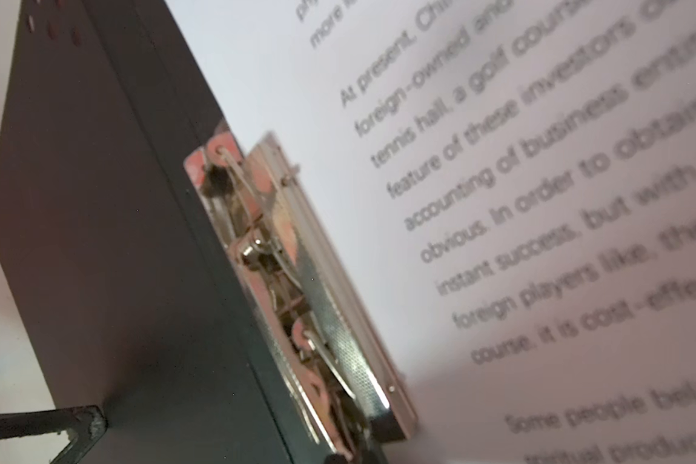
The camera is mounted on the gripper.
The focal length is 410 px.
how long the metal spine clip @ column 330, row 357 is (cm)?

Maybe 8.4 cm.

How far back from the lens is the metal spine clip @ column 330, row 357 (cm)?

Maybe 10.5 cm.

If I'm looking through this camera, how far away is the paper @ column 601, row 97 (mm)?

60 mm from the camera.

